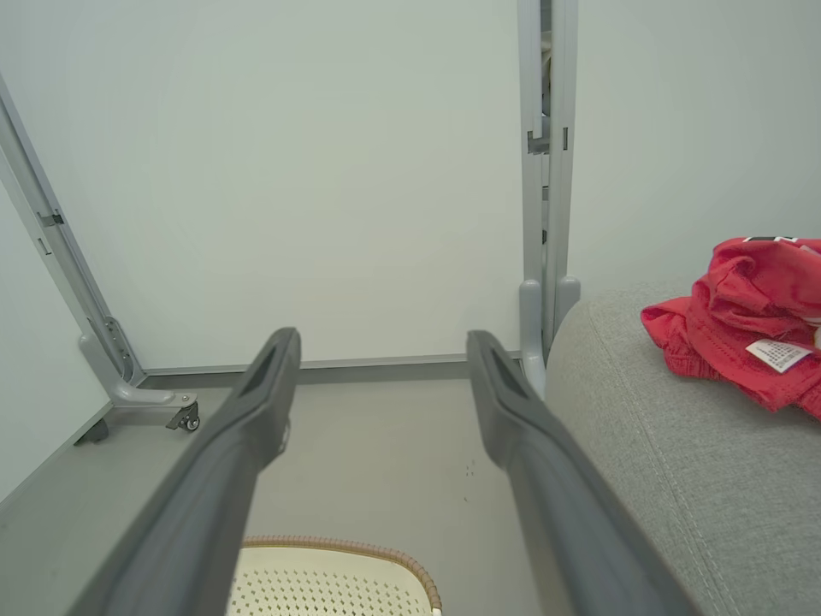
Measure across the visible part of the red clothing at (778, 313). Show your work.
Physical size ≈ 10.9 cm
Edge pixels: (778, 238), (778, 408)
Apparent size = 408 - 238 = 170 px
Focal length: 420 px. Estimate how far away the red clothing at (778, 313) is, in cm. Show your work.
Depth = focal length * physical size / apparent size = 420 * 10.9 / 170 = 26.9 cm
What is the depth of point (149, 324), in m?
1.01
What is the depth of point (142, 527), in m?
0.06
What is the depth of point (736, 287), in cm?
27.7
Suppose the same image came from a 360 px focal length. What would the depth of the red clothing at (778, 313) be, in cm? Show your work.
Depth = focal length * physical size / apparent size = 360 * 10.9 / 170 = 23.1 cm
